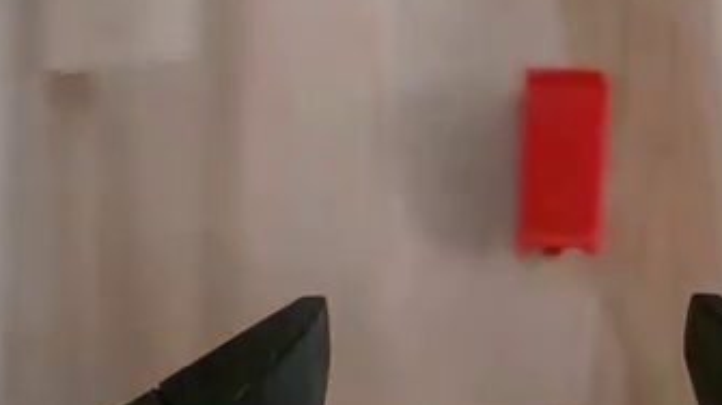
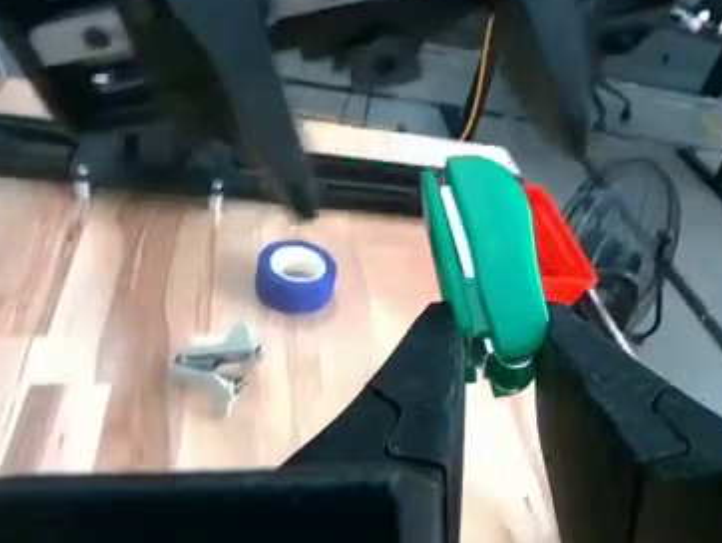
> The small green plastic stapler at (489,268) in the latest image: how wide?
roughly 0.6 inches
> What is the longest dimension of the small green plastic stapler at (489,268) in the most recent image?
Approximately 1.6 inches.
